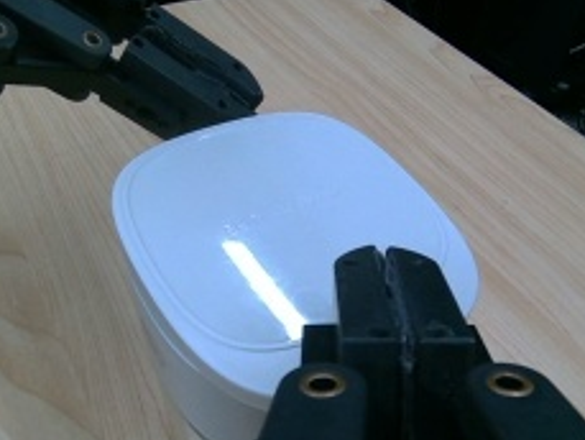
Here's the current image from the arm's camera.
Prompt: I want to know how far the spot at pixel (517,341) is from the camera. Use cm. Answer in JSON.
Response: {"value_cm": 24.9}

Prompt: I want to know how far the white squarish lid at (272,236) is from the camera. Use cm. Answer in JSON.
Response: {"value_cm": 11.2}

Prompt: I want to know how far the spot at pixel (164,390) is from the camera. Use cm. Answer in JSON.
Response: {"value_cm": 22.7}

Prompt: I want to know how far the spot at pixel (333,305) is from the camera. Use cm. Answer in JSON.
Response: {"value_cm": 9.8}

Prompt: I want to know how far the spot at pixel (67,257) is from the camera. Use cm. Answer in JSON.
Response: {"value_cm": 27.5}

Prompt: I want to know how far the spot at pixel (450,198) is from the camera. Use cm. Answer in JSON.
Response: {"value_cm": 31.9}

